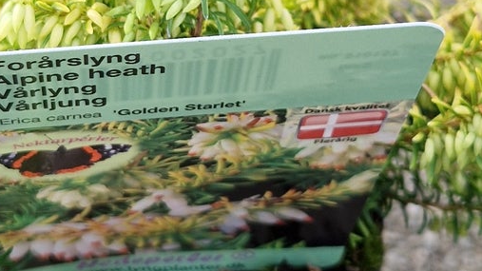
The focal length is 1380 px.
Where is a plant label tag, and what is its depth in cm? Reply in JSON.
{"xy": [176, 149], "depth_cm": 28.3}
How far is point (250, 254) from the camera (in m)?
0.320
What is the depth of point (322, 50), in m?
0.267
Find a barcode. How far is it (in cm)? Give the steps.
Location: (223, 72)
Endpoints: (166, 80), (278, 67)
Size in the image = √((278 - 166)² + (80 - 67)²) = 113 px
Real size ≈ 2.2 cm
Distance = focal length · real size / size in the image = 1380 · 2.2 / 113 = 26.9 cm
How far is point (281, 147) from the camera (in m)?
0.288
